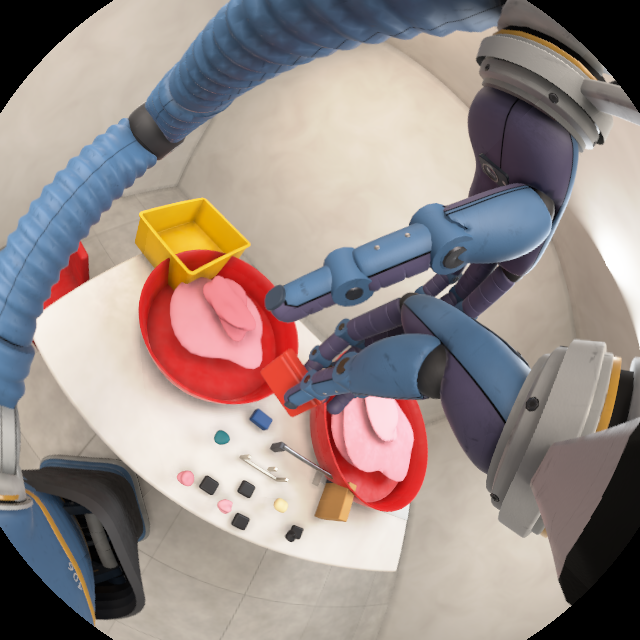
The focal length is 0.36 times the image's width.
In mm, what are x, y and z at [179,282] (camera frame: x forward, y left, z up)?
(649, 461, 123)

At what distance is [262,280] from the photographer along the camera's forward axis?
2.947 ft

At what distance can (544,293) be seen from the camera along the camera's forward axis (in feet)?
4.643

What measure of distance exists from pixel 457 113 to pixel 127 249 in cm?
273.4

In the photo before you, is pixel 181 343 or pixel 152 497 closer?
pixel 181 343

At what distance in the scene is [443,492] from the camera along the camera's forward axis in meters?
1.723

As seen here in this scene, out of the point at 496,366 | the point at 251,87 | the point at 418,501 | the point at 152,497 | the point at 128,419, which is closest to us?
the point at 496,366

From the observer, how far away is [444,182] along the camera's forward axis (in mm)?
1345

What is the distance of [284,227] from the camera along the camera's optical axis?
1.944 m

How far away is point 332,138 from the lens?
1412 mm

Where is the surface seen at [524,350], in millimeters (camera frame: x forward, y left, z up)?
(1755, -2190, -327)

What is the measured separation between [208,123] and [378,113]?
1.641m

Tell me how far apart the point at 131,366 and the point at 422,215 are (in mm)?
706

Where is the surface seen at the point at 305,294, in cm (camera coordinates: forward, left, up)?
(8.5, 0.5, 0.9)

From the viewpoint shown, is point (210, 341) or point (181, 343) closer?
point (181, 343)

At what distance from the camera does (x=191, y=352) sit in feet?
1.874

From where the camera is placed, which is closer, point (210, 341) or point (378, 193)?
point (210, 341)

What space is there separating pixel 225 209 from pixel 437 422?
3.601m

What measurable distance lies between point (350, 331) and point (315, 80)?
2.183 m

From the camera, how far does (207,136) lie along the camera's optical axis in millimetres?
1598

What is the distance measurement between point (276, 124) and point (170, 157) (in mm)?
1117

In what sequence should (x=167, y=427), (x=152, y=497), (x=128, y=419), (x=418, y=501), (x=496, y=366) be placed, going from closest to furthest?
(x=496, y=366) → (x=128, y=419) → (x=167, y=427) → (x=152, y=497) → (x=418, y=501)

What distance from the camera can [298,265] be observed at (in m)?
2.106
